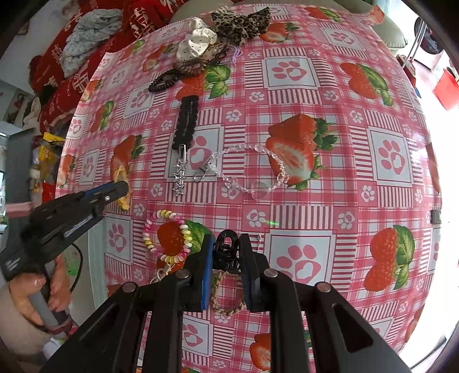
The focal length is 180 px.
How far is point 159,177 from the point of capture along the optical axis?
8.75 inches

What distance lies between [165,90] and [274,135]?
19.7 cm

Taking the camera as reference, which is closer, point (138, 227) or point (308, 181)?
point (308, 181)

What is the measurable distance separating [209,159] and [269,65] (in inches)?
6.58

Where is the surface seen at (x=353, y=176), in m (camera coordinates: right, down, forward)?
(0.138, -0.021, 0.152)

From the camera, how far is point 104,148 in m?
0.275

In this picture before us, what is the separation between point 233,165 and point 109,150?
0.785 feet

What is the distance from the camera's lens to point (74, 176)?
30.5 cm

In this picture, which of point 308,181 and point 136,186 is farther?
point 136,186

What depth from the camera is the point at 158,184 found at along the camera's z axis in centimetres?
22.2

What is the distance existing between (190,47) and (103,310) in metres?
0.332

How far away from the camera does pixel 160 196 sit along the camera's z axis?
218mm

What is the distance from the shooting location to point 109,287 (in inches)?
9.15

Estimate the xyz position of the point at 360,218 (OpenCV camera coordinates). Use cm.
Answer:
(14.3, 2.4, 14.6)

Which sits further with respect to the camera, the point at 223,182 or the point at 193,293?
the point at 223,182

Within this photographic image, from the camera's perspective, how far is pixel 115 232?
0.776 feet

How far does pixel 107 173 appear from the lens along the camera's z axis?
0.261 metres
